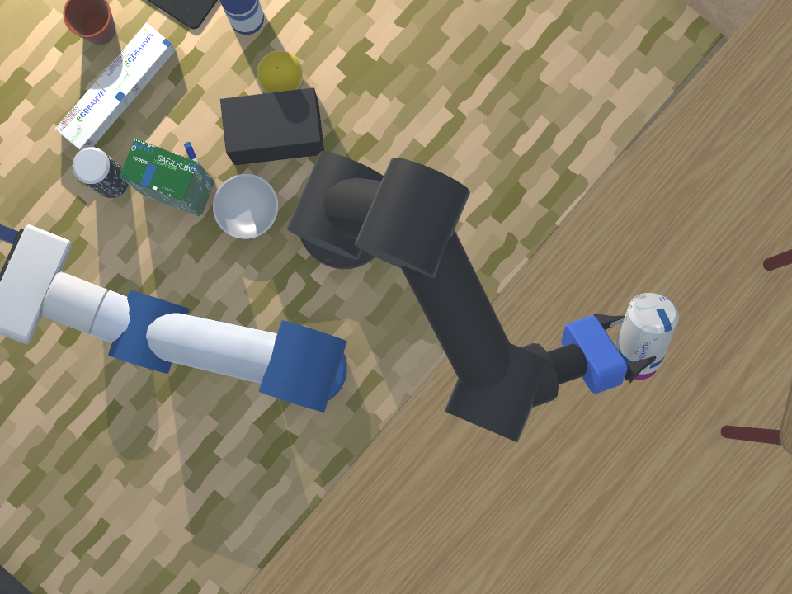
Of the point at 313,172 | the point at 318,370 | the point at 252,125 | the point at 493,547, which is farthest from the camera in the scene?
the point at 493,547

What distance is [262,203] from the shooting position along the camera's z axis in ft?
6.227

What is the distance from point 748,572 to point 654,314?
1237mm

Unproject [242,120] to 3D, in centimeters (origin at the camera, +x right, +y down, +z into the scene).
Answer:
(-22.1, -25.4, 181.2)

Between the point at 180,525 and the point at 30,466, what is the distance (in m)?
0.240

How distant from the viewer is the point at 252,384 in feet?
6.169

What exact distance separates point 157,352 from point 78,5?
1.874 feet

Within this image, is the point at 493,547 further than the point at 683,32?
Yes

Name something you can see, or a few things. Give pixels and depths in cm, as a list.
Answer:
- jar (648, 331): 168.4 cm
- box (167, 177): 174.3 cm

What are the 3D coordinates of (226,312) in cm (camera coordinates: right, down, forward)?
(-25.5, 2.3, 188.9)

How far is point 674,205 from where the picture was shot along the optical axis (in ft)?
9.106

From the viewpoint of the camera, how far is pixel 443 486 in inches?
107.41

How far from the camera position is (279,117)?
1.812m

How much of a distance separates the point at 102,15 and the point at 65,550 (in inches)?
31.92

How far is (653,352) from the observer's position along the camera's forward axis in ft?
5.640

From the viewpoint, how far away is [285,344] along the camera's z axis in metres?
1.532

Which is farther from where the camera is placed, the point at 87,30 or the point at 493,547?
the point at 493,547

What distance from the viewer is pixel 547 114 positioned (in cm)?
191.1
